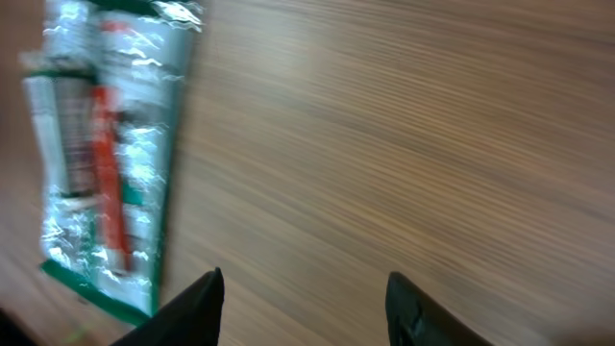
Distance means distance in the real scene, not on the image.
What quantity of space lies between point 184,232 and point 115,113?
0.099 metres

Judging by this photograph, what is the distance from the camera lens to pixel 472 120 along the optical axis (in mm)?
140

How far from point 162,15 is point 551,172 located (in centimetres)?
23.0

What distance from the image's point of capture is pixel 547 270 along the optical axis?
139mm

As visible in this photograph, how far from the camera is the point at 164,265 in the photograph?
0.841 ft

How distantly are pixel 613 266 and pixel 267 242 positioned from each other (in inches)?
6.74

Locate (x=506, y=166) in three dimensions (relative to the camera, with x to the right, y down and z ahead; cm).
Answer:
(9.0, -0.2, 13.8)

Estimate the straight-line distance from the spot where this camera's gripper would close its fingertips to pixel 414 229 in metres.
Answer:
0.088

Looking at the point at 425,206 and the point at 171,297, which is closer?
the point at 425,206

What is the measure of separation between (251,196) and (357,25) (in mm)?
118

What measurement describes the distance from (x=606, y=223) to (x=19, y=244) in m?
0.527

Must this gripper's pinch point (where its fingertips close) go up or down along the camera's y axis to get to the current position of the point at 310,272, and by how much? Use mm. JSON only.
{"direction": "down", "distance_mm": 28}

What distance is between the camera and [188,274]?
0.246 meters

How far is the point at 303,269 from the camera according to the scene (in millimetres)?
197

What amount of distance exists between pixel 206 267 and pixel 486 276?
185 millimetres

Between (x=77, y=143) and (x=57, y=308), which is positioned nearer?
(x=77, y=143)

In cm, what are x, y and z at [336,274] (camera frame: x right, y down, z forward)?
(1.9, 6.2, 18.7)

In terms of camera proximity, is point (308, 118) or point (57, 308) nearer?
point (308, 118)

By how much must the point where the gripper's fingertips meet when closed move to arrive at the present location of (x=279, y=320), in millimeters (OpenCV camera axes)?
(-17, 68, 119)

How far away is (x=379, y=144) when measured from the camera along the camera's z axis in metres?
0.161

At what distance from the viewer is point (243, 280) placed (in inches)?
8.71

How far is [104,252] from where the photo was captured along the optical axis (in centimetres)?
26.2

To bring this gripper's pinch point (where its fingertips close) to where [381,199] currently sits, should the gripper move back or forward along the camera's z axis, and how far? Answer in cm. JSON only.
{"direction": "forward", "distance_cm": 7.1}

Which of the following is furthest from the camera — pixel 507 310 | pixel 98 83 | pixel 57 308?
pixel 57 308

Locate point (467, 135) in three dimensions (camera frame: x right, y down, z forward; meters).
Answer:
(0.075, -0.017, 0.143)

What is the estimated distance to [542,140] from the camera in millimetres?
131

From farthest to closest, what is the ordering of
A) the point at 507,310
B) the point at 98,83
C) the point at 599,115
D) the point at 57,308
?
the point at 57,308, the point at 98,83, the point at 507,310, the point at 599,115
